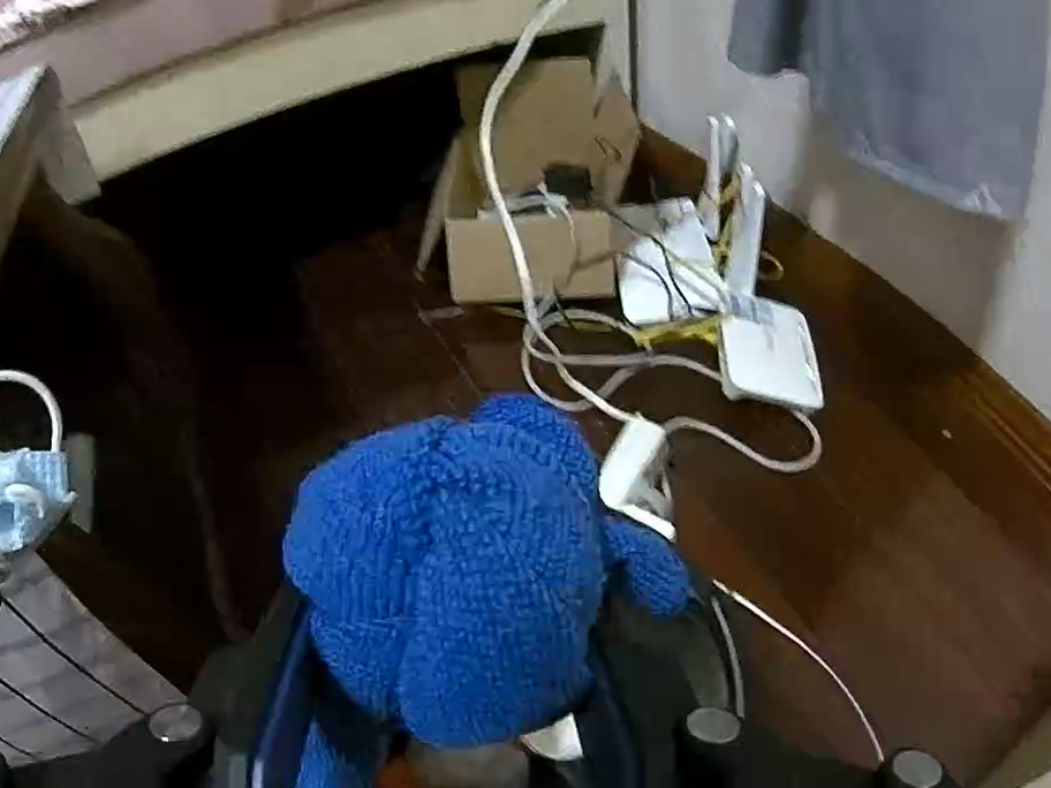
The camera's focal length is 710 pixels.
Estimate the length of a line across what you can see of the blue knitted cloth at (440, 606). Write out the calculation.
Actual span ≈ 4.7 cm
Opposite edges: (354, 444), (510, 737)
Span in the image = √((510 - 354)² + (737 - 444)²) = 332 px
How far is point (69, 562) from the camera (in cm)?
28.4
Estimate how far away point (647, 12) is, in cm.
85.4
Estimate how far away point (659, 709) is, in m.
0.079
